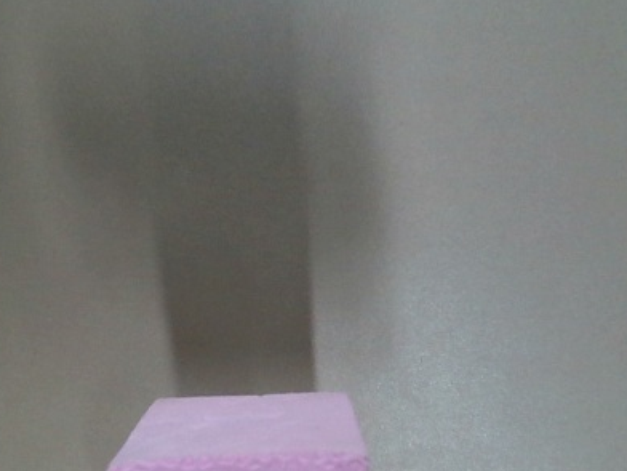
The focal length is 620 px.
- How far does the camera sit from the surface at x=335, y=433?
Options: 265 millimetres | 139 millimetres
- 139 millimetres
- What's the range from the camera to the surface at x=365, y=84?
Options: 536 millimetres | 273 millimetres
- 273 millimetres
- If I'm looking through this camera, how far away is the surface at x=250, y=362?
Options: 277 millimetres | 158 millimetres | 51 millimetres | 90 millimetres
- 277 millimetres
- Now find how far the surface at x=544, y=338 is from the surface at x=312, y=407.
Options: 534 millimetres | 152 millimetres | 285 millimetres | 1000 millimetres
- 152 millimetres
